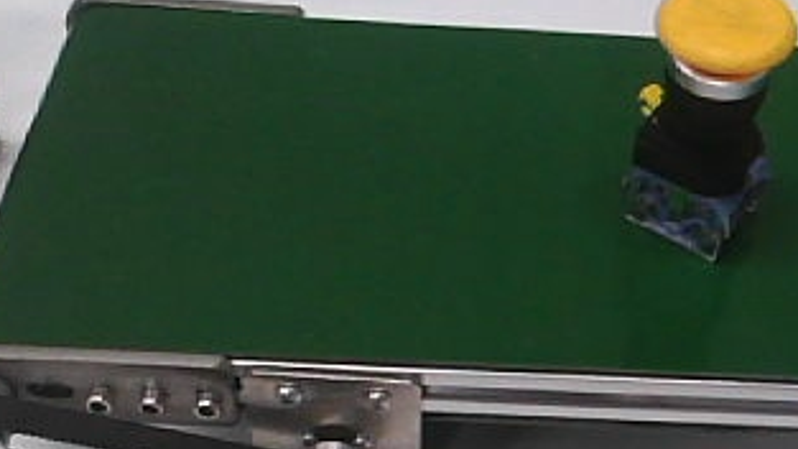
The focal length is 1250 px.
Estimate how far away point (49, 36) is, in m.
0.519
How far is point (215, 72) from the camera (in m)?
0.412
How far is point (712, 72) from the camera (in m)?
0.325
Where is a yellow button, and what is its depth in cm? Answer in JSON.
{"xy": [727, 26], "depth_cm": 32.5}
